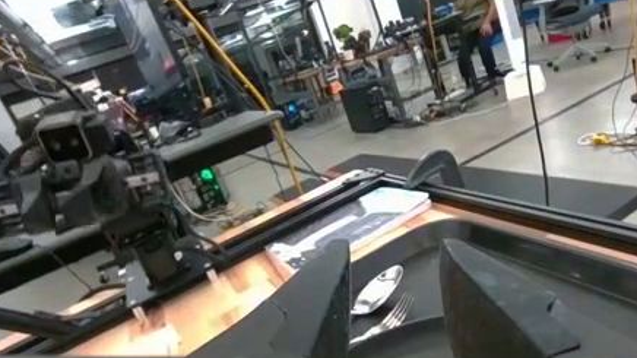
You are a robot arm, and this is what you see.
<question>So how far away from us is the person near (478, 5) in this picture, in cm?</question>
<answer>About 507.7 cm.</answer>
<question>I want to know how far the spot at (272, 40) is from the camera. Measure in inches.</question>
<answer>About 224.2 in.</answer>
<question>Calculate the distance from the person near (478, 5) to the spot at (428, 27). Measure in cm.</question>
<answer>About 65.9 cm.</answer>
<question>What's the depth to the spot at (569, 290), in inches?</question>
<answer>About 15.2 in.</answer>
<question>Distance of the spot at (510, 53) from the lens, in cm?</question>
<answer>About 498.6 cm.</answer>
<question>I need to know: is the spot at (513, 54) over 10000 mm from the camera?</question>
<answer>No.</answer>
